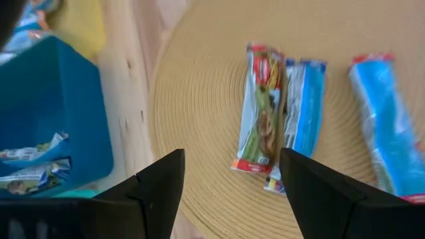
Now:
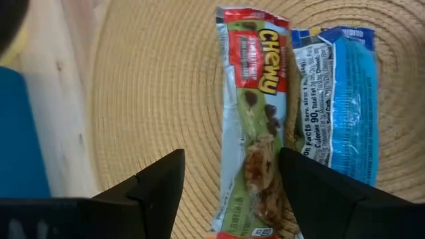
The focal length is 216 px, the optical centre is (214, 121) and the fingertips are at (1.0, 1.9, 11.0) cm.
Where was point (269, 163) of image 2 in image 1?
[270, 122]
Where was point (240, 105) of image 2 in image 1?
[256, 91]
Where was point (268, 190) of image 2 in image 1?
[268, 136]
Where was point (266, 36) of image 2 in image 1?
[272, 61]
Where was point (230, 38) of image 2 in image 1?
[254, 60]
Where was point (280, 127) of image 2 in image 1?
[276, 106]
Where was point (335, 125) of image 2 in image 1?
[301, 105]
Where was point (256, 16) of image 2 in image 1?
[267, 50]
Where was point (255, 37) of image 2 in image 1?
[267, 61]
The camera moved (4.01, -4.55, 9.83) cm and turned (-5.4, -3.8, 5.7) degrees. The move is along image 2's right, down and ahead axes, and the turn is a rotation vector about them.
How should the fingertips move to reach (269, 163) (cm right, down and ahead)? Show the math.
Match in image 1: (270, 122)
Lens distortion: small
Without the rotation = (270, 122) rotated by (5.4, 3.8, -5.7) degrees = (285, 95)
Shift in y = 95 − 163 = -68 px
Pixels from centre = 95 − 121 = -26 px
Depth = (focal length × move down − pixels from centre × move ahead) / shift = (216 × (-4.55) − (-26) × 9.83) / (-68) = (-982.8 − (-255.58)) / (-68) = -727.22 / (-68) = 10.7 cm
Right of the camera = (x − centre x) × depth / focal length = (269 − 214) × 10.7 / 216 = 2.7 cm
Down from the camera = (y − centre y) × depth / focal length = (163 − 121) × 10.7 / 216 = 2.1 cm
Offset = (right, down, depth) − fingertips = (2.7, 2.1, 10.7) − (1.0, 1.9, 11.0) = (1.7, 0.2, -0.3) cm
Between the fingers? yes
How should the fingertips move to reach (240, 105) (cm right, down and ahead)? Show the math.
Match in image 1: (256, 91)
Lens distortion: small
Without the rotation = (256, 91) rotated by (5.4, 3.8, -5.7) degrees = (268, 64)
Shift in y = 64 − 105 = -41 px
Pixels from centre = 64 − 121 = -57 px
Depth = (focal length × move down − pixels from centre × move ahead) / shift = (216 × (-4.55) − (-57) × 9.83) / (-41) = (-982.8 − (-560.31)) / (-41) = -422.49 / (-41) = 10.3 cm
Right of the camera = (x − centre x) × depth / focal length = (240 − 214) × 10.3 / 216 = 1.2 cm
Down from the camera = (y − centre y) × depth / focal length = (105 − 121) × 10.3 / 216 = -0.8 cm
Offset = (right, down, depth) − fingertips = (1.2, -0.8, 10.3) − (1.0, 1.9, 11.0) = (0.2, -2.7, -0.7) cm
Between the fingers? no
